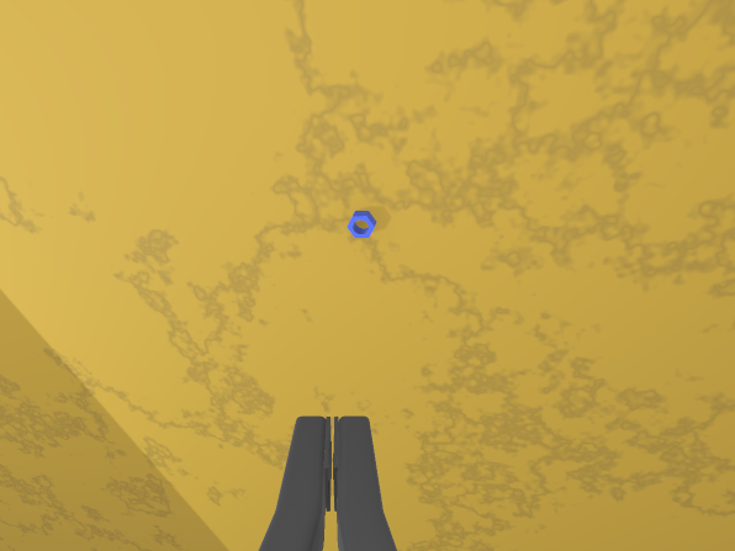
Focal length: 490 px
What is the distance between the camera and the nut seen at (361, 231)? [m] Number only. 0.196
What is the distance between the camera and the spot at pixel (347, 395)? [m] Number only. 0.251
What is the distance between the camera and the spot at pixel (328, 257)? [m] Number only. 0.208
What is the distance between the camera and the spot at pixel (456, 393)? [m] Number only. 0.237
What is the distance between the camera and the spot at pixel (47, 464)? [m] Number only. 0.344
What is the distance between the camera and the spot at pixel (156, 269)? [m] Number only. 0.229
